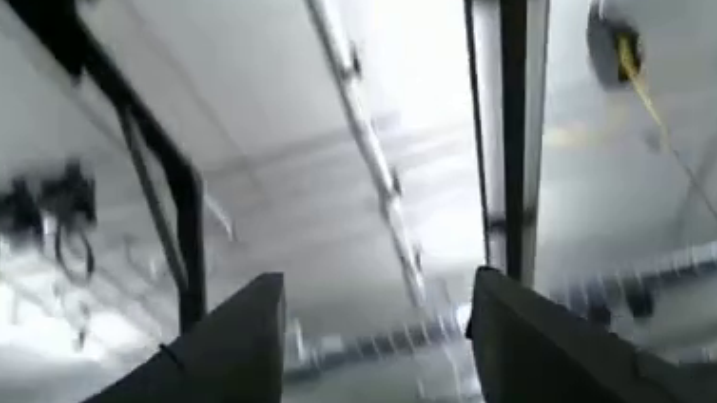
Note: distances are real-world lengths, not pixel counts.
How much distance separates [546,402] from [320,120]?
5.352 feet

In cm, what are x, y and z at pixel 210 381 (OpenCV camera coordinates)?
(-1.6, 1.9, 6.4)

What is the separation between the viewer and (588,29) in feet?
5.319

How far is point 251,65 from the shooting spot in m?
1.477

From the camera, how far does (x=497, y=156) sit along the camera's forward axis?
1.389 meters

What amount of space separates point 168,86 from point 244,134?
0.869 ft

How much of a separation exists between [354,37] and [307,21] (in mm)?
128

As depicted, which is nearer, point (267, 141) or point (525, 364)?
point (525, 364)

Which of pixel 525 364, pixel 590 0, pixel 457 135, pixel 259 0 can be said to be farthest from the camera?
pixel 457 135

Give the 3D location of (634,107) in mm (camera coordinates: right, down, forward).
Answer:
(845, -291, 1945)

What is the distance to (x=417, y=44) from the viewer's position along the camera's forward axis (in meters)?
1.521

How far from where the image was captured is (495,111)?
1258 millimetres

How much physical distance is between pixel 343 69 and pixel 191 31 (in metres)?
0.384

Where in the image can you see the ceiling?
(375, 322)

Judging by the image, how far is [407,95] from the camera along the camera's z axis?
1.670 meters

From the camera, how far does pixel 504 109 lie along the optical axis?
1250 mm

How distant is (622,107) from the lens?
6.343 ft
